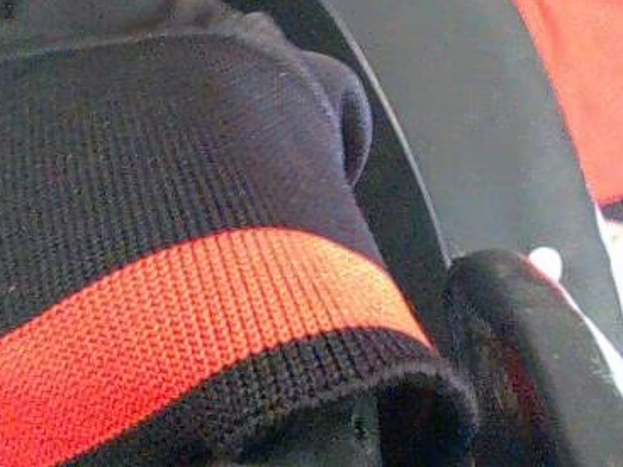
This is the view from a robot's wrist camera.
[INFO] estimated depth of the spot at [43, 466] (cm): 6.5
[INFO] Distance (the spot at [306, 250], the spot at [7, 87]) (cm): 4.7
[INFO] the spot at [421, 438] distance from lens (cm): 7.1
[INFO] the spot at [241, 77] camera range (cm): 8.6
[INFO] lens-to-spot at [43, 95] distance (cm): 8.4
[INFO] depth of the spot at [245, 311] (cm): 6.4
